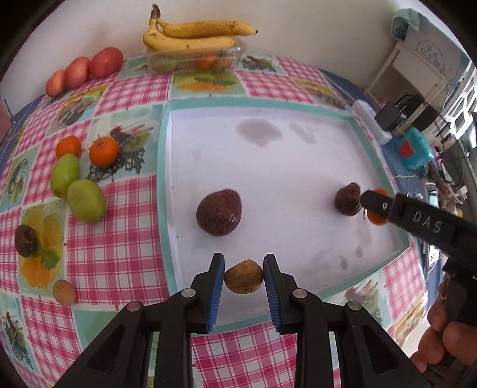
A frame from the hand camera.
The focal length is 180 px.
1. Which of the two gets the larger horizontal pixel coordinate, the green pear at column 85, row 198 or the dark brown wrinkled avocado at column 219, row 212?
The dark brown wrinkled avocado
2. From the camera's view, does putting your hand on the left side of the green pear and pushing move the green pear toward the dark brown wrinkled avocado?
Yes
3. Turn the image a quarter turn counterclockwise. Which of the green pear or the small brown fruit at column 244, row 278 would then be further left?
The green pear
